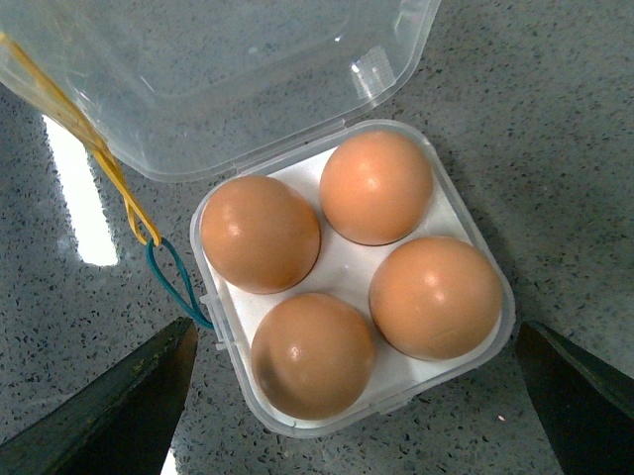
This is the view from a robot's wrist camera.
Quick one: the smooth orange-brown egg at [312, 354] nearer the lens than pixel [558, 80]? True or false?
True.
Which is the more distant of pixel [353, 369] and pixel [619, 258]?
Pixel [619, 258], I'd say.
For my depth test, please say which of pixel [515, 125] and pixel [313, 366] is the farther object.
The more distant is pixel [515, 125].
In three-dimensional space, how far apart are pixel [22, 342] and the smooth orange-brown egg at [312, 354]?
Roughly 6.2 inches.
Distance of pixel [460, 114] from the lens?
The camera is 7.8 inches from pixel [460, 114].
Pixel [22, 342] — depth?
Close to 7.4 inches.
